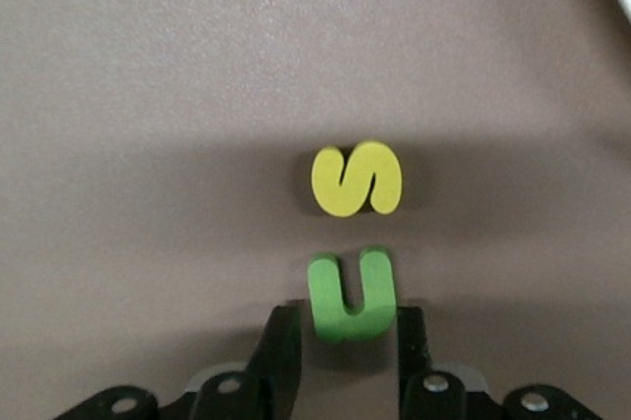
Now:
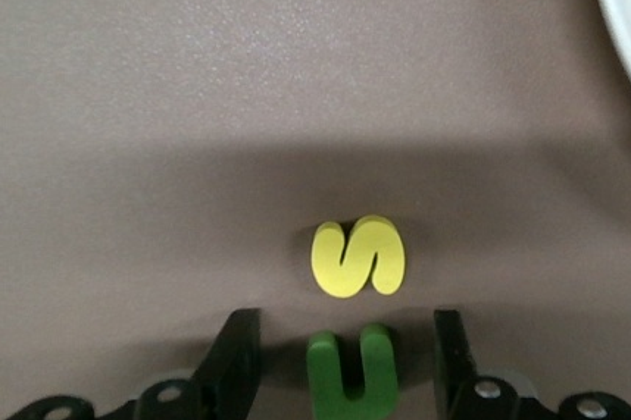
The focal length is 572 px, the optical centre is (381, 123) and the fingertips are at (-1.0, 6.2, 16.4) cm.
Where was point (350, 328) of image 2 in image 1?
[350, 245]
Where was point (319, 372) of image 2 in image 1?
[320, 288]
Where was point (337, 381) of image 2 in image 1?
[337, 297]
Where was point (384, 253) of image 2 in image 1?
[382, 173]
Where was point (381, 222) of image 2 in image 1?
[379, 145]
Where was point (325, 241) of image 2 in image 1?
[325, 162]
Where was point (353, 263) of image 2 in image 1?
[352, 183]
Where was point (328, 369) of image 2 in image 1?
[328, 285]
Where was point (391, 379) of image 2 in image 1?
[390, 297]
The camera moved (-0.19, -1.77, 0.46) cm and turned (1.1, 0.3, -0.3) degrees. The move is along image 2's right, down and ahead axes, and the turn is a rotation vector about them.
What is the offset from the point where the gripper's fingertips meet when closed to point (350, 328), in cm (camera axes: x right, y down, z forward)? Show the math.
Same point in image 1: (350, 245)
Lens distortion: small
Corrected for the turn = (350, 245) rotated by (-1.1, -0.3, 0.3) degrees = (346, 256)
Disparity in y = 256 − 328 = -72 px
Pixels from centre = 256 − 123 = 133 px
Depth = (focal length × move down − pixels from centre × move ahead) / disparity = (572 × (-1.77) − 133 × 0.46) / (-72) = (-1012.44 − 61.18) / (-72) = -1073.62 / (-72) = 14.9 cm
Right of the camera = (x − centre x) × depth / focal length = (350 − 381) × 14.9 / 572 = -0.8 cm
Down from the camera = (y − centre y) × depth / focal length = (328 − 123) × 14.9 / 572 = 5.3 cm
Offset = (right, down, depth) − fingertips = (-0.8, 5.3, 14.9) − (-1.0, 6.2, 16.4) = (0.2, -0.9, -1.5) cm
Would the fingertips close on that exact spot? yes
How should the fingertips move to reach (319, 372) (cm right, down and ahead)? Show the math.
Same point in image 1: (320, 288)
Lens distortion: small
Corrected for the turn = (320, 288) rotated by (-1.1, -0.3, 0.3) degrees = (316, 300)
Disparity in y = 300 − 372 = -72 px
Pixels from centre = 300 − 123 = 177 px
Depth = (focal length × move down − pixels from centre × move ahead) / disparity = (572 × (-1.77) − 177 × 0.46) / (-72) = (-1012.44 − 81.42) / (-72) = -1093.86 / (-72) = 15.2 cm
Right of the camera = (x − centre x) × depth / focal length = (319 − 381) × 15.2 / 572 = -1.6 cm
Down from the camera = (y − centre y) × depth / focal length = (372 − 123) × 15.2 / 572 = 6.6 cm
Offset = (right, down, depth) − fingertips = (-1.6, 6.6, 15.2) − (-1.0, 6.2, 16.4) = (-0.6, 0.4, -1.2) cm
Would the fingertips close on that exact spot? yes
